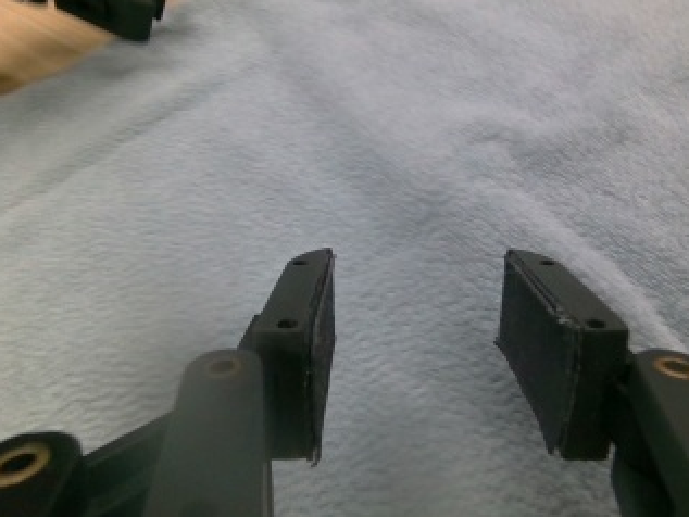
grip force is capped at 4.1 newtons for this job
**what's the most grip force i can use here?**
you can use up to 4.1 newtons.

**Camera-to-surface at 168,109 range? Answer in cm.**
24.7 centimetres.

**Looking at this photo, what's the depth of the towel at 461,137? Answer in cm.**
18.5 centimetres.

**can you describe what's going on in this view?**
two black gripper jaws are open over a pale blue, fleecy cloth with nothing between them. in the top left corner there's a bit of a tan surface and part of a dark object.

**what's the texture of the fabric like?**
soft and fuzzy

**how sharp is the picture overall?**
it's a bit soft and grainy, with the top left corner looking blurry.

